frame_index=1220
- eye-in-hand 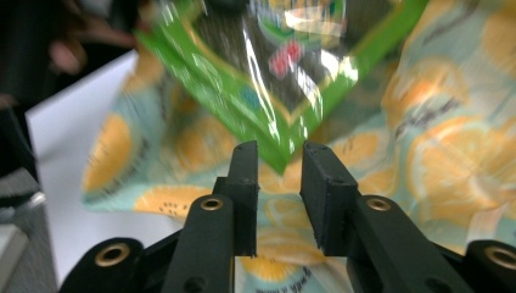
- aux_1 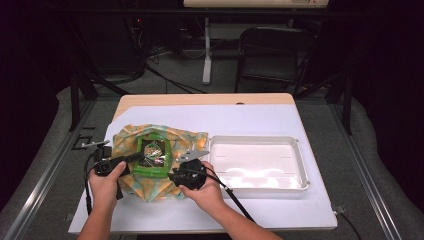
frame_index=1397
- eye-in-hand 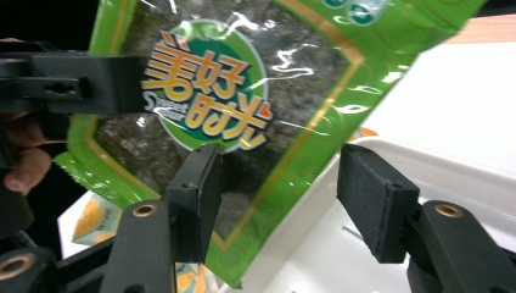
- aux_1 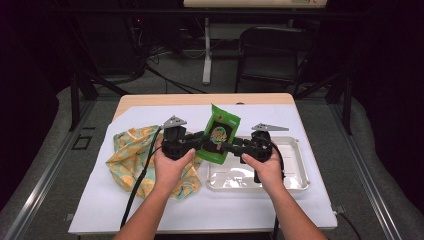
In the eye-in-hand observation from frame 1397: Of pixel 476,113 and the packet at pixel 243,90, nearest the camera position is the packet at pixel 243,90.
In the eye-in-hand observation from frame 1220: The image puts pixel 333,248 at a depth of 0.077 m.
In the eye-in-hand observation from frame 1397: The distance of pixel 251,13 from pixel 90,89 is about 0.070 m.
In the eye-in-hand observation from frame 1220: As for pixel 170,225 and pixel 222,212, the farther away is pixel 170,225.
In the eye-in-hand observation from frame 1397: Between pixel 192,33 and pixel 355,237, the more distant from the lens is pixel 355,237.
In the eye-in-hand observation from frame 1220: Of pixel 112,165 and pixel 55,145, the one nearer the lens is pixel 112,165.
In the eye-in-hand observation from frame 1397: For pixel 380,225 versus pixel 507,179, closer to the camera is pixel 380,225.
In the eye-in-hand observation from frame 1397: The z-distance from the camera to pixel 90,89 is 0.105 m.
